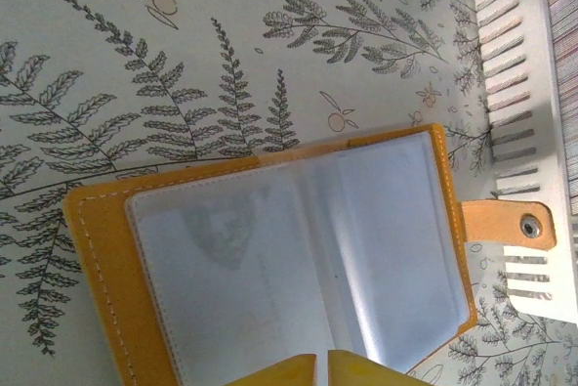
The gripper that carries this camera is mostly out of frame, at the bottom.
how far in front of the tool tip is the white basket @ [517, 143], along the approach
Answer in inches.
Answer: Approx. 5 inches
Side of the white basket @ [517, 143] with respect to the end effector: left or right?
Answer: Right
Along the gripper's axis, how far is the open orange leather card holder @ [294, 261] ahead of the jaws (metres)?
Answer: Approx. 0.04 metres
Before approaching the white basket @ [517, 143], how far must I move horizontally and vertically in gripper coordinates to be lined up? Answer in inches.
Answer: 4 inches right; 1 inch up
